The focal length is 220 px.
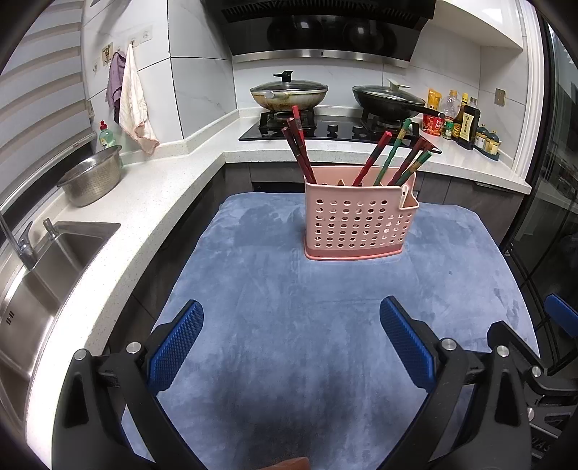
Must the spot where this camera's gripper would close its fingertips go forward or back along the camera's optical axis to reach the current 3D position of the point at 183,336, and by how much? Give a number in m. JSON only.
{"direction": "back", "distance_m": 0.047}

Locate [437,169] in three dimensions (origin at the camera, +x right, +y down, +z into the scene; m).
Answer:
(0.494, -0.220, 0.601)

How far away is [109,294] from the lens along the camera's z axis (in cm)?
25.1

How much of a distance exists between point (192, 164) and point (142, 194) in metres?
0.18

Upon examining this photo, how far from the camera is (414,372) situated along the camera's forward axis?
0.06 meters

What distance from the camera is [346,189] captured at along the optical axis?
282mm

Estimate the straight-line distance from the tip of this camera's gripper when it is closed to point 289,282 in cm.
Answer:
22.2

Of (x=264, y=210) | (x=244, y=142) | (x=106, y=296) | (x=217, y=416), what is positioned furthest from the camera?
(x=244, y=142)

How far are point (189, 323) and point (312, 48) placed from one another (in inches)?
45.59

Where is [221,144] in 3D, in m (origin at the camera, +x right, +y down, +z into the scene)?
(-0.244, -0.320, 0.720)

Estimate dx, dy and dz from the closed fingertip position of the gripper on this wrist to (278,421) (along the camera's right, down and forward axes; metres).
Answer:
(-0.013, 0.183, 0.061)

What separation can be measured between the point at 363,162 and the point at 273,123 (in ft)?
1.42

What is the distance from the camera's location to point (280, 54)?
2.672 feet

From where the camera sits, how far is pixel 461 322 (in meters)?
0.26

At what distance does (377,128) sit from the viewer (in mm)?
793

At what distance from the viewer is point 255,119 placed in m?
1.04

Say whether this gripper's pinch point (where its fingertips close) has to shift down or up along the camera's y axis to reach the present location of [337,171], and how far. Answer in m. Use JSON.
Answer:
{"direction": "up", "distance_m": 0.133}

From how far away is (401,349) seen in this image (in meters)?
0.08

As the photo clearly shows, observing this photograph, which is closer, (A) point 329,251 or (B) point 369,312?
(B) point 369,312

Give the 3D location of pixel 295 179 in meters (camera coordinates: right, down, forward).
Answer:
(0.018, -0.180, 0.714)

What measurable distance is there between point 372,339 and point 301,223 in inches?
10.47

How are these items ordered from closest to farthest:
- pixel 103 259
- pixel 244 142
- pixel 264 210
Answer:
pixel 103 259 < pixel 264 210 < pixel 244 142

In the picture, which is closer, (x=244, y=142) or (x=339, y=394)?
(x=339, y=394)

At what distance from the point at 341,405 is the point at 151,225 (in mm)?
439

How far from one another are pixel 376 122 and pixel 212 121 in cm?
70.0

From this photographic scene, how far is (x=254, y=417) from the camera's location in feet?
0.64

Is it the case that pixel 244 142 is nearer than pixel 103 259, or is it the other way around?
pixel 103 259
